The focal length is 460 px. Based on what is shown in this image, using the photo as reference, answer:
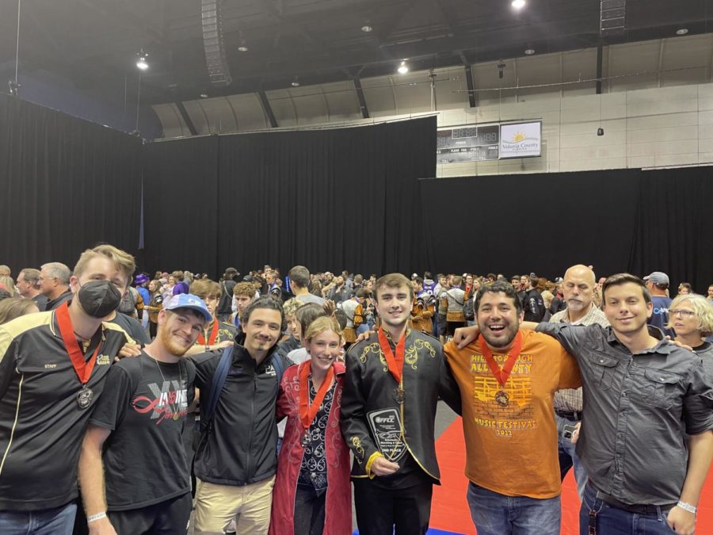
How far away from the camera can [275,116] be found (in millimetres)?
17375

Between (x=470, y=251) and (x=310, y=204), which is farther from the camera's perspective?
(x=310, y=204)

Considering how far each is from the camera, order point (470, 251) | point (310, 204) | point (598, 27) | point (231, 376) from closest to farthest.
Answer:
point (231, 376)
point (598, 27)
point (470, 251)
point (310, 204)

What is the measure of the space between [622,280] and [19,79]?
1853cm

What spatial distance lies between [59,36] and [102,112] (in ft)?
12.7

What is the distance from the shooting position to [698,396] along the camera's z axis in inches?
71.5

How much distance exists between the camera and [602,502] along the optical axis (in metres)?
1.93

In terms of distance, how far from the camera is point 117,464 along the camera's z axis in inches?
71.1

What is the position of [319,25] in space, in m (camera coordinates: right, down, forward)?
(-1.02, -6.66, 12.73)

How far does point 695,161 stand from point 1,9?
1866cm

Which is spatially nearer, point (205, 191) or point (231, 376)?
point (231, 376)

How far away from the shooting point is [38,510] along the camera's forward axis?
1.64 m

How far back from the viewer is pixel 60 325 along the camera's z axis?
5.59 ft

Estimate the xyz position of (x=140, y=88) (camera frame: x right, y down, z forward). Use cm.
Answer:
(-805, -668, 1722)

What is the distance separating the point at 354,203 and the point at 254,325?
1360 cm

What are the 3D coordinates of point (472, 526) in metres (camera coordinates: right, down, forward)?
(0.81, 1.82, 3.24)

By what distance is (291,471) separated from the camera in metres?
2.14

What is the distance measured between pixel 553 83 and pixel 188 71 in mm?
11352

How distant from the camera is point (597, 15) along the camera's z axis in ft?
36.7

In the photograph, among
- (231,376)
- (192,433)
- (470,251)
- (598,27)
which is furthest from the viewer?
(470,251)

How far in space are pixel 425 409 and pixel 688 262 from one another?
42.4 feet

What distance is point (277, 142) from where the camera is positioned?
16.5 m

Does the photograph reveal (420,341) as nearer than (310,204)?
Yes
